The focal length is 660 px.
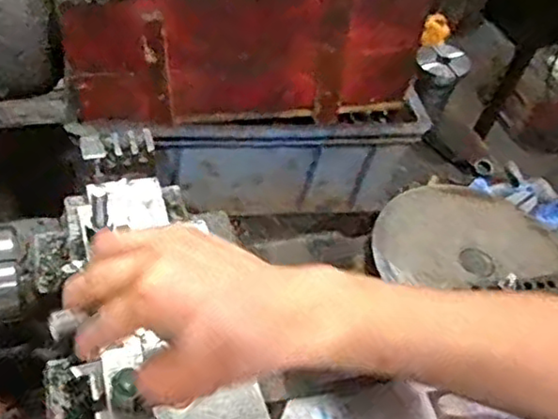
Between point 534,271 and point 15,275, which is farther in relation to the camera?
point 534,271

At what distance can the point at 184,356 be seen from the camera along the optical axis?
303mm

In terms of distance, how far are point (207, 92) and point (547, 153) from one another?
6.145 feet

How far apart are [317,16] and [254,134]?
15.1 centimetres

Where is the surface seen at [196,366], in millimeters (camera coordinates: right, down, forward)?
(-39, 73, 303)

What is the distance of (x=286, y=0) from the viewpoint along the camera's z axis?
0.614 metres

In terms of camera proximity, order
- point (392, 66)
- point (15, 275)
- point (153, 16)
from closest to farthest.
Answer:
point (15, 275), point (153, 16), point (392, 66)

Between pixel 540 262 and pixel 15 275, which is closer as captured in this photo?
pixel 15 275

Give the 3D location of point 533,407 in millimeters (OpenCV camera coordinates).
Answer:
(122, 98, 346)

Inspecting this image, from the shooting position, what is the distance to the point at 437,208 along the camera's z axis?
67.5cm

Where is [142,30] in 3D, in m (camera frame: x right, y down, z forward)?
(-0.130, -0.168, 0.611)

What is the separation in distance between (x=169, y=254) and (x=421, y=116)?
53.4 centimetres

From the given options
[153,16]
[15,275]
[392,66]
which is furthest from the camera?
[392,66]

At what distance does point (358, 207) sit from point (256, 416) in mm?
470

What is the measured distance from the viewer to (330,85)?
0.700 metres

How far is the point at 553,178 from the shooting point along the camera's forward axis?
236.6 centimetres

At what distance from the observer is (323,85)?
697 millimetres

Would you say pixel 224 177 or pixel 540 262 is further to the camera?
pixel 224 177

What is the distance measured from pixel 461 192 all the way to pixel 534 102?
163.7cm

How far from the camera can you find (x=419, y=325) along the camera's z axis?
0.336 metres

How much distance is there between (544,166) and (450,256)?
186.2 cm

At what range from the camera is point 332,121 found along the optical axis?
72.8 cm

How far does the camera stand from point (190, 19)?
0.610 metres
